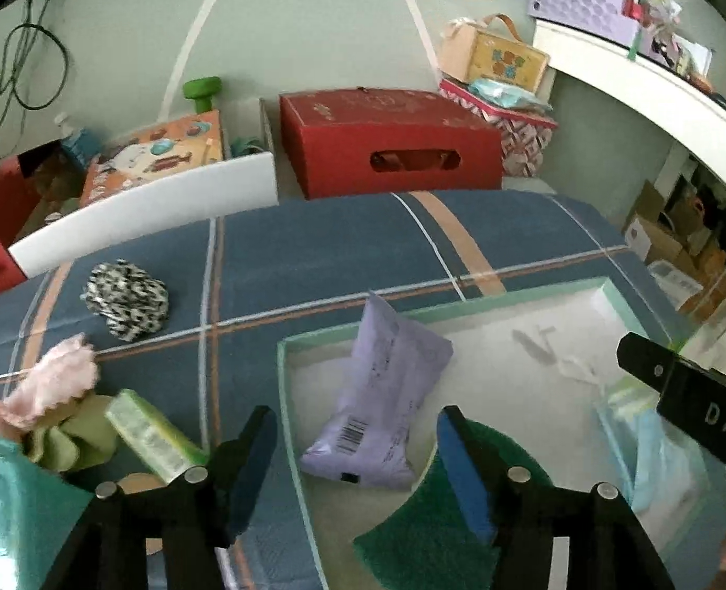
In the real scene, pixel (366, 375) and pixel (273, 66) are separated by 601 mm, point to point.
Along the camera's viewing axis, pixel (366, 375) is 156 mm out.
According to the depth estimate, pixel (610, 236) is 347 mm from the camera.
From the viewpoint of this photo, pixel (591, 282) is 239 mm away.
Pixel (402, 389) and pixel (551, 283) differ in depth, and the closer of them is pixel (402, 389).
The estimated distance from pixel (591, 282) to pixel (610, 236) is 189 mm.
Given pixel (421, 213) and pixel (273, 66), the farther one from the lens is pixel (273, 66).
